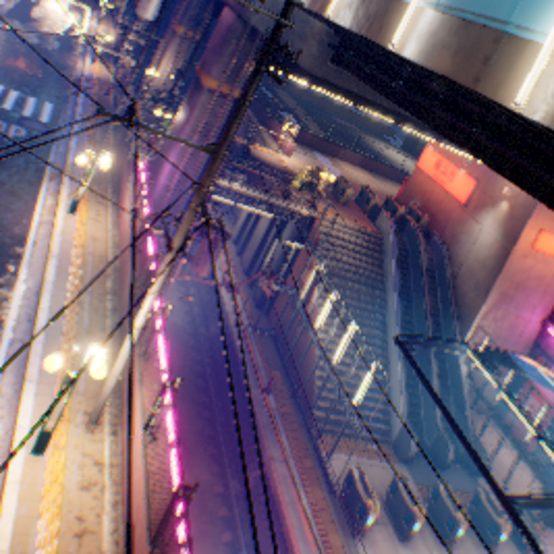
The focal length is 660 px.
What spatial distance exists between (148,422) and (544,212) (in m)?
25.1

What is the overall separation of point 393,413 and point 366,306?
511 cm

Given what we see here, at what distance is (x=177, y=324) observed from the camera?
3497 cm

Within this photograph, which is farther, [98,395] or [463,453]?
[463,453]

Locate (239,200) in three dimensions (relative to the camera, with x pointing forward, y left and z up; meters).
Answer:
(35.78, 1.83, 4.29)

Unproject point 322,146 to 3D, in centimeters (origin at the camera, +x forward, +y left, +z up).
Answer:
(4911, -353, 997)

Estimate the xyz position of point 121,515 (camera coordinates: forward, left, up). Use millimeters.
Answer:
(13274, 2550, -3897)

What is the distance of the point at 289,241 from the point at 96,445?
1968 cm

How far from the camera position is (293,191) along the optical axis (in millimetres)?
34290

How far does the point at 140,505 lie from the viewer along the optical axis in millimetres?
12644

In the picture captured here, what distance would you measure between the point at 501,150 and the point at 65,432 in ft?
35.0

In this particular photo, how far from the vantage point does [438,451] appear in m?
31.1

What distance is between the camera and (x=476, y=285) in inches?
1371

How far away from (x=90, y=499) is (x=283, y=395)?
1800cm

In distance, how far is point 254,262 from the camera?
40.1 metres

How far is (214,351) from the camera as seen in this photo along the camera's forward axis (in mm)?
34490

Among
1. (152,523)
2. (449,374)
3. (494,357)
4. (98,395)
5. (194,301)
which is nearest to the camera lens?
(152,523)

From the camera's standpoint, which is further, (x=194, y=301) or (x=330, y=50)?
(x=194, y=301)

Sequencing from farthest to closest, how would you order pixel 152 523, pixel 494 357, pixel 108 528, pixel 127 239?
pixel 494 357 > pixel 127 239 > pixel 108 528 > pixel 152 523

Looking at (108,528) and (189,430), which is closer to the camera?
(108,528)

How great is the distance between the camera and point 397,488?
88.0ft

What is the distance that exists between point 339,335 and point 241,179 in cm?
887

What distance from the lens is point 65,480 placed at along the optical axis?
13.5 metres
